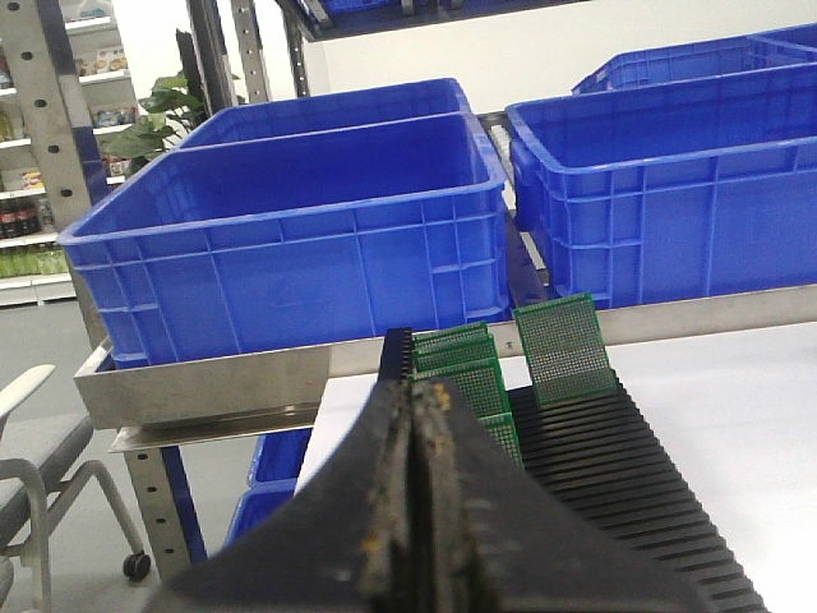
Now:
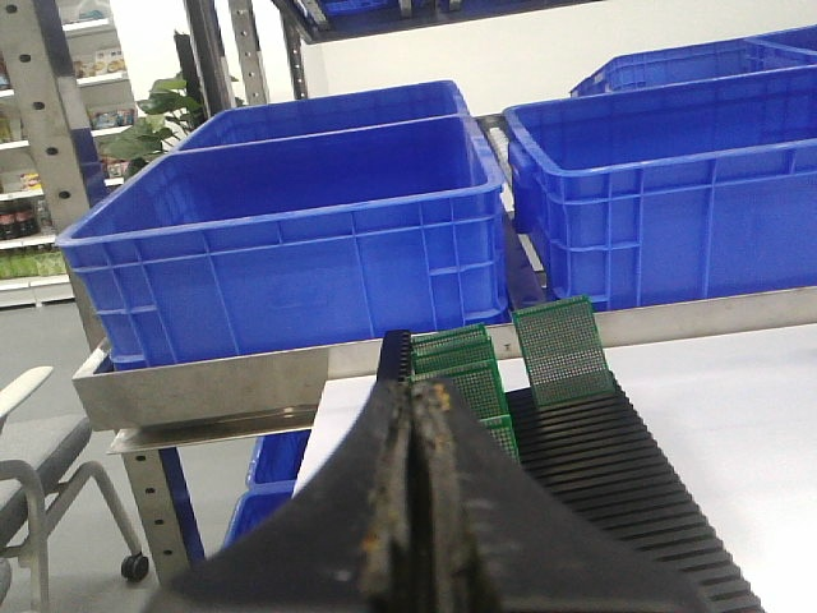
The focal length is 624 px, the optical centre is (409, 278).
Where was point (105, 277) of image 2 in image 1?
[107, 275]
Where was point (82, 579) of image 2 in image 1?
[84, 576]
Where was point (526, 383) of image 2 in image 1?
[528, 381]
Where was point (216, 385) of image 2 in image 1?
[217, 383]
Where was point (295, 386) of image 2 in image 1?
[296, 384]
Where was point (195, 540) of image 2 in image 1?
[197, 539]
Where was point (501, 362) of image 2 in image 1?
[502, 359]
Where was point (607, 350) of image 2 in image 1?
[609, 348]
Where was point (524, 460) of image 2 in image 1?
[524, 458]
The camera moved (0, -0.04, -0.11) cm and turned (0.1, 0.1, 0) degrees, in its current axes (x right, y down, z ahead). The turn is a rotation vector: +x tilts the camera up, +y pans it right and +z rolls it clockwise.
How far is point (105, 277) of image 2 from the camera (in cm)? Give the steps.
Same point in image 1: (107, 275)
Lens distortion: small
Without the rotation = (107, 275) rotated by (-0.1, -0.1, 0) degrees = (106, 276)
Shift in x = 106 - 105 = 1 px, too small to triangulate
Estimated depth ≈ 60.5 cm
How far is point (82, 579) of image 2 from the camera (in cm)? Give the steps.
Same point in image 1: (84, 576)
Lens distortion: small
Without the rotation = (84, 576) rotated by (-0.1, -0.1, 0) degrees = (82, 578)
Shift in y = 578 - 579 = -1 px, too small to triangulate
Estimated depth ≈ 154.2 cm
